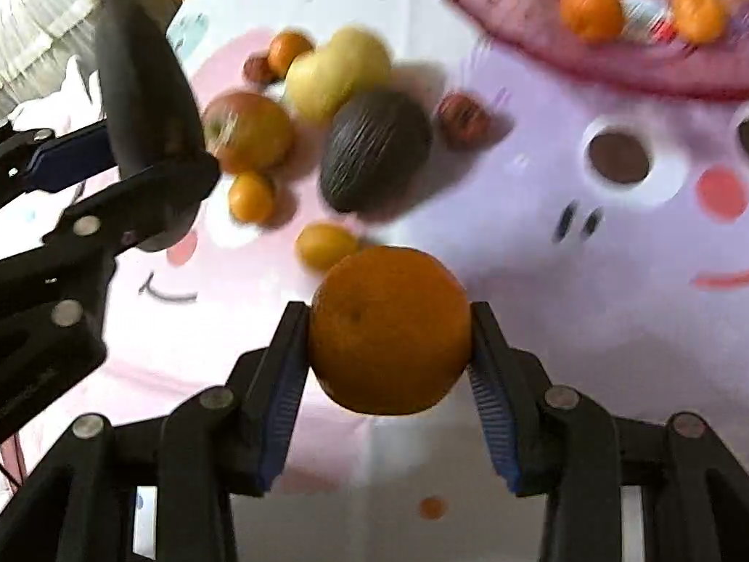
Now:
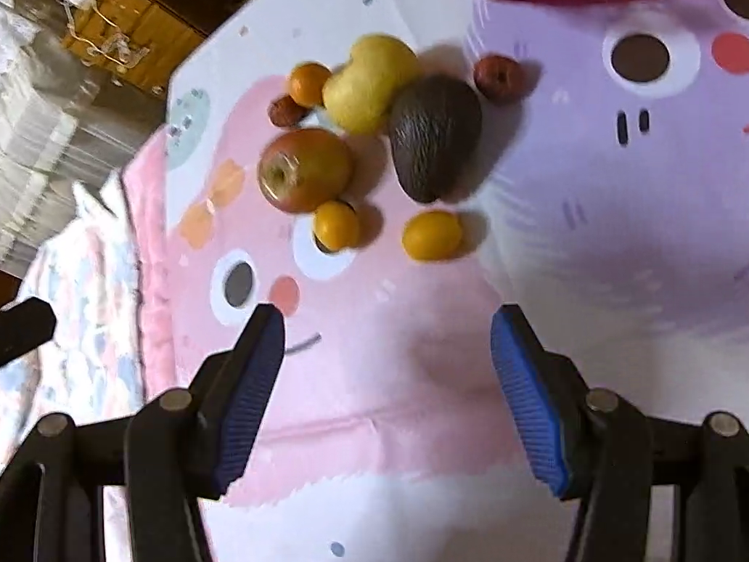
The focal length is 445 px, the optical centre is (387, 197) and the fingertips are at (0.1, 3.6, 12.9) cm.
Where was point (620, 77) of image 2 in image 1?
[589, 168]
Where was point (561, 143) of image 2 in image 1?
[498, 210]
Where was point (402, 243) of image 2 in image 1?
[296, 241]
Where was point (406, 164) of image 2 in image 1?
[330, 166]
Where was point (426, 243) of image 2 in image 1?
[315, 251]
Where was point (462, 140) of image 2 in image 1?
[396, 165]
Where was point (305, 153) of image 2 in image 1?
[249, 116]
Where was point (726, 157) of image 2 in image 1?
[662, 297]
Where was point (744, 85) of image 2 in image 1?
[716, 230]
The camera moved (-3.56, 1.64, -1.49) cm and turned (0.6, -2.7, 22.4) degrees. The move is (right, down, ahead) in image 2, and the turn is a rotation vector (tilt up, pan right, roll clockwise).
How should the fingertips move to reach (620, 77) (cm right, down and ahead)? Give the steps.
In image 1: (589, 168)
Lens distortion: too large to triangulate
Depth ≈ 24.5 cm
Right of the camera ≈ 14.7 cm
Down from the camera ≈ -7.6 cm
Offset = (right, down, depth) − fingertips = (14.7, -7.6, 24.5) − (0.1, 3.6, 12.9) = (14.6, -11.2, 11.6) cm
Between the fingers? no
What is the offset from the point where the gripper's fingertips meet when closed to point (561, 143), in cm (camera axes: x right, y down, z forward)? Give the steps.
In image 1: (498, 210)
Lens distortion: too large to triangulate
Depth ≈ 25.6 cm
Right of the camera ≈ 10.7 cm
Down from the camera ≈ -3.3 cm
Offset = (right, down, depth) − fingertips = (10.7, -3.3, 25.6) − (0.1, 3.6, 12.9) = (10.6, -6.9, 12.7) cm
Between the fingers? no
